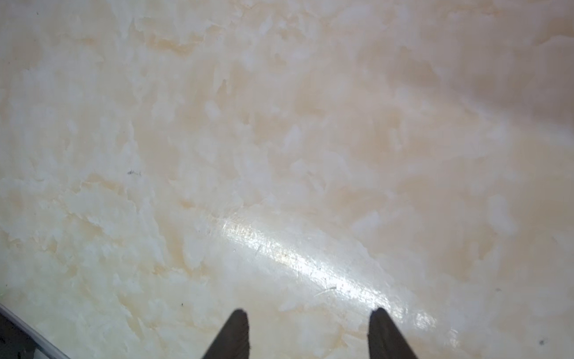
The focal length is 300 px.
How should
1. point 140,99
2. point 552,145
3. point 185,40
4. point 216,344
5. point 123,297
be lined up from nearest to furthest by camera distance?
1. point 216,344
2. point 552,145
3. point 185,40
4. point 140,99
5. point 123,297

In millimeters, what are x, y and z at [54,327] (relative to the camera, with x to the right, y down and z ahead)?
(-272, 161, 384)

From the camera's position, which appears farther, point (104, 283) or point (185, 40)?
point (104, 283)

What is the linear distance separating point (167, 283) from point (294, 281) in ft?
0.438

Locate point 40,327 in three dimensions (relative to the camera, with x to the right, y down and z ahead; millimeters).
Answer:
(-297, 165, 395)

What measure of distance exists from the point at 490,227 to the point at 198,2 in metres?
0.273

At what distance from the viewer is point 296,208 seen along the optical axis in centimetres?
24.0

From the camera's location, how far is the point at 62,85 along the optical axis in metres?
0.321

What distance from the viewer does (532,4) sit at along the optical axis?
0.161 meters

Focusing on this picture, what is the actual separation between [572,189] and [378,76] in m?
0.134

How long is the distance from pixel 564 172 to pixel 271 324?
237 millimetres

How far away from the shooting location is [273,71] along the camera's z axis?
22.9 cm

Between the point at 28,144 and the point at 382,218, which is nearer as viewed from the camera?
the point at 382,218

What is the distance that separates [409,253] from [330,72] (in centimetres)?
13.6

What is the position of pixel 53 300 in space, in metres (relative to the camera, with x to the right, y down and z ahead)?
(-0.271, 0.130, 0.378)

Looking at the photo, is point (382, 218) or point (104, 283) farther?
point (104, 283)

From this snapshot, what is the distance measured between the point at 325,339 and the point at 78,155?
0.978ft

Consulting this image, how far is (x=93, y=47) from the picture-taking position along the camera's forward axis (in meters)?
0.296

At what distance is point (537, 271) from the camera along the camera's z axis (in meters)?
0.183

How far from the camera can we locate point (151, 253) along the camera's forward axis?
1.008 ft

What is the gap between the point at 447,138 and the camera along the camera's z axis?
19.0 centimetres

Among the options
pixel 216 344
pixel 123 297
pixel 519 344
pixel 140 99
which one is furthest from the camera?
pixel 123 297

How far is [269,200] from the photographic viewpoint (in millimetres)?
248
